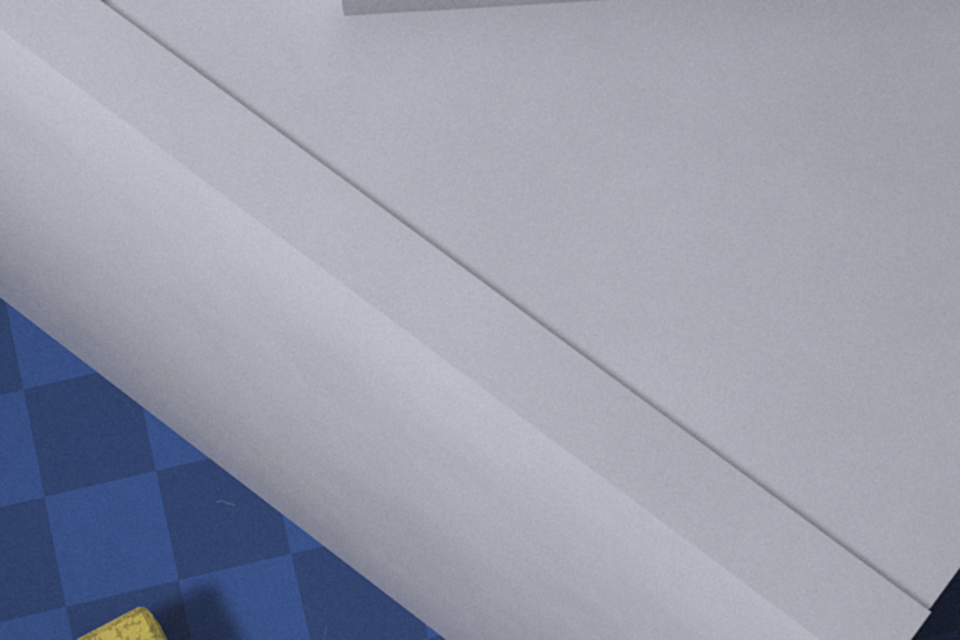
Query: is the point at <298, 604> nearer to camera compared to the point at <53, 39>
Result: No
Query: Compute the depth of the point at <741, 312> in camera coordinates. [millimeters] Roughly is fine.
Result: 449
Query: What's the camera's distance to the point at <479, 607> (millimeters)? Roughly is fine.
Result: 674
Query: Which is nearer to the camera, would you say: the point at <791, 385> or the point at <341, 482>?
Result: point at <791, 385>
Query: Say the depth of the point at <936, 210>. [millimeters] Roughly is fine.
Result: 454
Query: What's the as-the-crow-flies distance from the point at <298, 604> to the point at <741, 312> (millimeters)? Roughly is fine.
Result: 357
